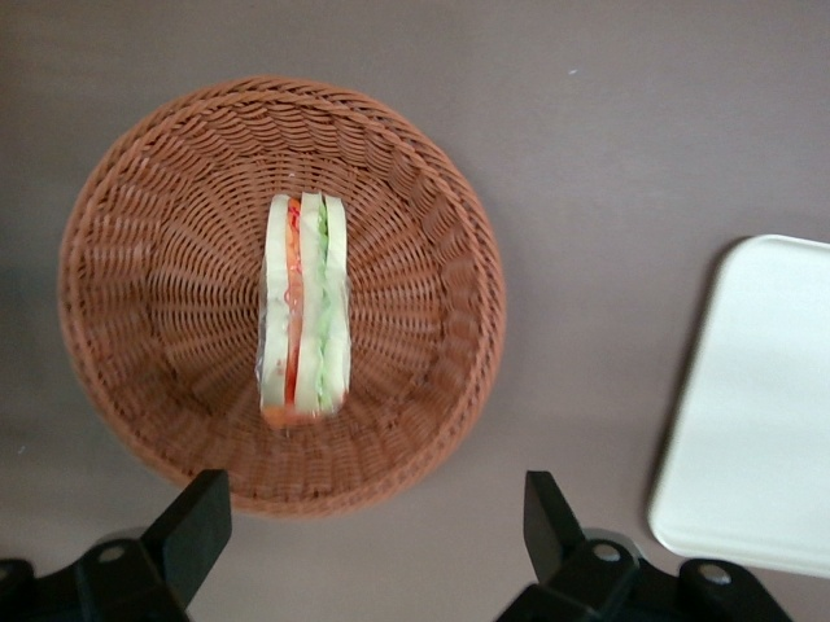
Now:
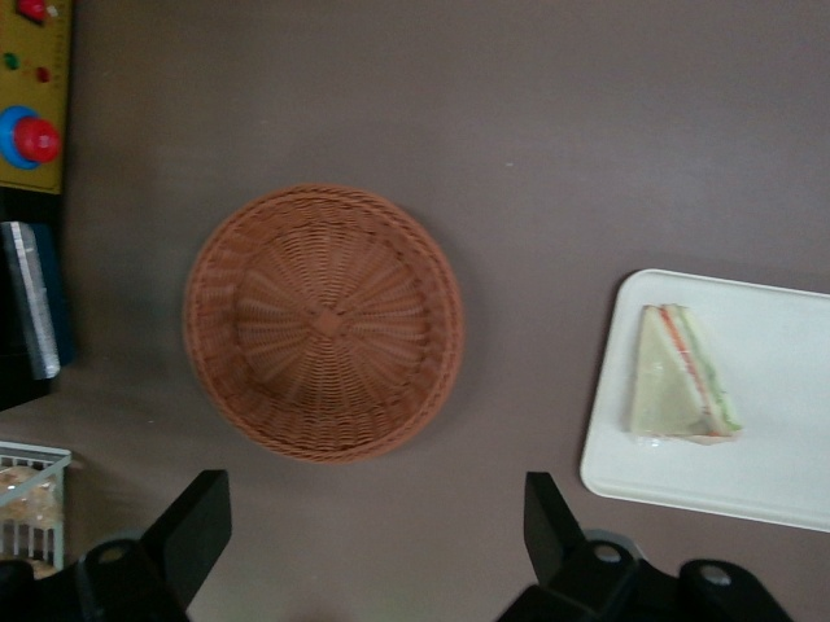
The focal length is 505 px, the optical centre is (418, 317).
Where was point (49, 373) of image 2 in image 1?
out of view
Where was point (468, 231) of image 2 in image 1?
[507, 171]
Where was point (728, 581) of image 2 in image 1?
on the gripper
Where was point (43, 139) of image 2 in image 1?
out of view
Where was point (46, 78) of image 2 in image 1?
out of view
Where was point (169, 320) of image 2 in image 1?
[45, 298]
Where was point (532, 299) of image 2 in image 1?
[595, 275]
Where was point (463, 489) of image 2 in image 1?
[485, 542]
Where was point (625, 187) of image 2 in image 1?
[739, 111]
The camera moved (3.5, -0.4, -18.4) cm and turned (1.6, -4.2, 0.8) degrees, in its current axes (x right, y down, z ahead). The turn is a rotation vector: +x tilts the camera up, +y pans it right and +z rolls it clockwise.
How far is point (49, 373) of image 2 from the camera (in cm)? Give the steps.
Match in image 1: out of view, so can't triangulate
Depth: about 48.3 cm
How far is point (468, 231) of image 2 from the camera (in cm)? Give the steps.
Match in image 1: (507, 171)
Lens distortion: small
With the camera's turn undone = (507, 171) rotated by (-1.6, 4.2, -0.8) degrees = (543, 183)
Shift in x = 543 - 468 = 75 px
Pixels from centre = 543 - 418 = 125 px
Depth = (focal length * move right - pixels from centre * move ahead) / shift = (505 * 3.5 - 125 * (-18.4)) / 75 = (1767.5 - (-2300)) / 75 = 4067.5 / 75 = 54.2 cm
